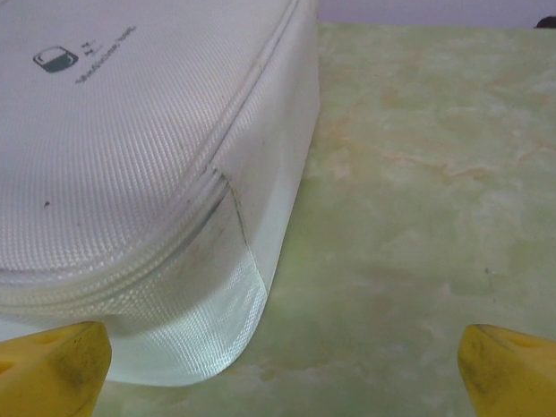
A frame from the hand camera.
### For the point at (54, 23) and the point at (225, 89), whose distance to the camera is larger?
Farther: the point at (54, 23)

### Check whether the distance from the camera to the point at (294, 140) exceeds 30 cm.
no

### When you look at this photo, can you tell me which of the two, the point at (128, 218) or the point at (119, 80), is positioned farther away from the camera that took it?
The farther one is the point at (119, 80).

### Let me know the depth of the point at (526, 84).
Depth: 27.9 cm.

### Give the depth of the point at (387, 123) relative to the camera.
Estimated at 26.4 cm.

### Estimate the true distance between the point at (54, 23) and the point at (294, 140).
Roughly 16.9 cm.

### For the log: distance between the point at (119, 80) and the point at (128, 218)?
The distance is about 9.0 cm.

